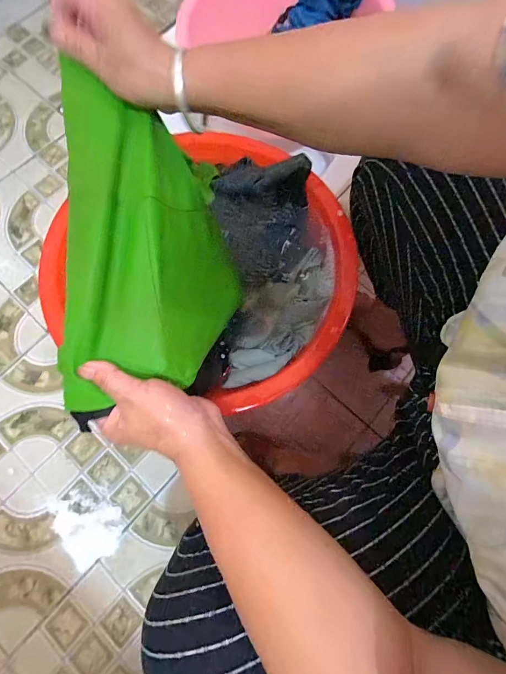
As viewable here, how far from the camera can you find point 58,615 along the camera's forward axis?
1.435 feet

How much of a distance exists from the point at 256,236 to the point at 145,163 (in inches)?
8.68

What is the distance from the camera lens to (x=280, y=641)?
0.657ft

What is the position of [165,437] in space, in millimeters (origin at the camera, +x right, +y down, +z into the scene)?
(-64, 73, 243)

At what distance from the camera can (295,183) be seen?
490 mm

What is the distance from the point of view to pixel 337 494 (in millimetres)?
318

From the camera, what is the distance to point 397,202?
15.50 inches

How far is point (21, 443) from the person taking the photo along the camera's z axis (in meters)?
0.49

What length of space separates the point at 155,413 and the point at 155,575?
0.34 metres

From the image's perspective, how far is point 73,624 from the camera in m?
0.43

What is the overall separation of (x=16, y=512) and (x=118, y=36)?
565 millimetres

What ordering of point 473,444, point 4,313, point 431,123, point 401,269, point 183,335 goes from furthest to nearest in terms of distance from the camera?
1. point 4,313
2. point 401,269
3. point 183,335
4. point 431,123
5. point 473,444

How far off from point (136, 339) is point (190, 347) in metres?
0.05

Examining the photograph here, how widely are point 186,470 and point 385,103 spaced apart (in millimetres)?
298

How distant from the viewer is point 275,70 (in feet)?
0.79

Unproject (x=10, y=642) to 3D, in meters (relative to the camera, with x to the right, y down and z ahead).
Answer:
(-0.305, 0.384, 0.428)

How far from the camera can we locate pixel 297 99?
249 mm

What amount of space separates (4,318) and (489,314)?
64.2 cm

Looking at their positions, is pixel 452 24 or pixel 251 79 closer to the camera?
pixel 452 24

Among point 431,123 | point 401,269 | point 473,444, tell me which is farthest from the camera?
point 401,269

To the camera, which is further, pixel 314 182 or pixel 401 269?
pixel 314 182

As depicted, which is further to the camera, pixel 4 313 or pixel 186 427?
pixel 4 313

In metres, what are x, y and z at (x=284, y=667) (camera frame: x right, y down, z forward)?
(0.018, 0.188, 0.194)
